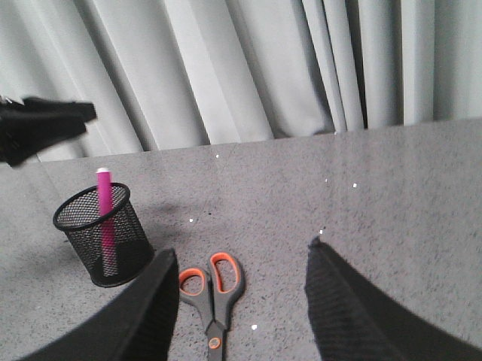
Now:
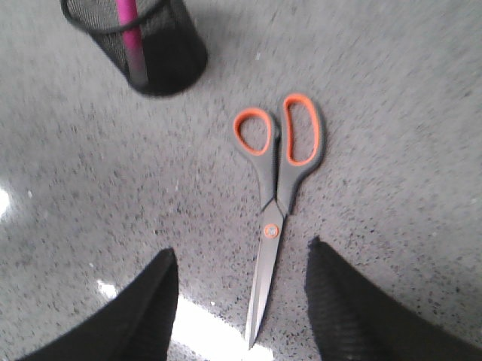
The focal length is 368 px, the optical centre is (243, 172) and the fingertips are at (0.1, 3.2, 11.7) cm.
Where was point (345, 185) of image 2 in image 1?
[264, 299]
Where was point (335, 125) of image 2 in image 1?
[249, 265]
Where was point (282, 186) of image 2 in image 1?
[218, 310]
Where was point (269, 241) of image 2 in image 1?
[214, 350]
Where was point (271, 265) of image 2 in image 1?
out of view
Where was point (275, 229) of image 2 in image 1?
[217, 340]
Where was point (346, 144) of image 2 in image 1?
[259, 274]
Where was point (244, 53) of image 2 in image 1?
[180, 243]
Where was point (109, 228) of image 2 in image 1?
out of view
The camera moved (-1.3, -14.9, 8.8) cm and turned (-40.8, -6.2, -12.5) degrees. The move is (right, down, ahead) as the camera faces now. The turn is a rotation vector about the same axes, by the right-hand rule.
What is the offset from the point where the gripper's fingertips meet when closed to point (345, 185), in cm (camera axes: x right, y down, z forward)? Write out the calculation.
In image 1: (264, 299)
Lens distortion: small
Without the rotation = (264, 299) rotated by (40.8, 6.2, 12.5) degrees = (308, 33)
Disparity in y = 33 - 185 = -152 px
Pixels from centre = 33 - 172 = -139 px
Depth = (focal length * move down - pixels from centre * move ahead) / disparity = (368 * (-14.9) - (-139) * 8.8) / (-152) = (-5483.2 - (-1223.2)) / (-152) = -4260 / (-152) = 28.0 cm
Right of the camera = (x - centre x) * depth / focal length = (345 - 243) * 28.0 / 368 = 7.8 cm
Down from the camera = (y - centre y) * depth / focal length = (185 - 172) * 28.0 / 368 = 1.0 cm
Offset = (right, down, depth) - fingertips = (7.8, 1.0, 28.0) - (0.1, 3.2, 11.7) = (7.7, -2.2, 16.3) cm
Between the fingers? no
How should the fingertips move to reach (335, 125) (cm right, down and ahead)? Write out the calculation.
In image 1: (249, 265)
Lens distortion: small
Without the rotation = (249, 265) rotated by (40.8, 6.2, 12.5) degrees = (302, -7)
Disparity in y = -7 - 125 = -132 px
Pixels from centre = -7 - 172 = -179 px
Depth = (focal length * move down - pixels from centre * move ahead) / disparity = (368 * (-14.9) - (-179) * 8.8) / (-132) = (-5483.2 - (-1575.2)) / (-132) = -3908 / (-132) = 29.6 cm
Right of the camera = (x - centre x) * depth / focal length = (335 - 243) * 29.6 / 368 = 7.4 cm
Down from the camera = (y - centre y) * depth / focal length = (125 - 172) * 29.6 / 368 = -3.8 cm
Offset = (right, down, depth) - fingertips = (7.4, -3.8, 29.6) - (0.1, 3.2, 11.7) = (7.3, -7.0, 17.9) cm
Between the fingers? no
